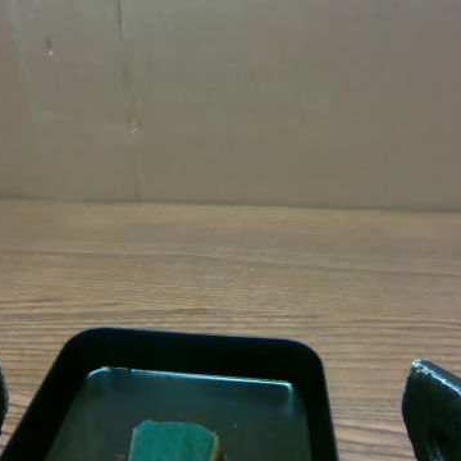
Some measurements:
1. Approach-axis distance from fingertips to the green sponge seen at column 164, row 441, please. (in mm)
Approx. 100 millimetres.
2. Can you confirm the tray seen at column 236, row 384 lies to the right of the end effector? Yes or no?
Yes
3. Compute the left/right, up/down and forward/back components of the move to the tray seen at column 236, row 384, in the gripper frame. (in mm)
You'd move 25 millimetres right, 171 millimetres down and 169 millimetres forward.
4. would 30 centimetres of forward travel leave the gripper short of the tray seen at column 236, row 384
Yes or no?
No
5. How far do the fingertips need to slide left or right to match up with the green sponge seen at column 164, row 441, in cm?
I'd say 2.3 centimetres left.
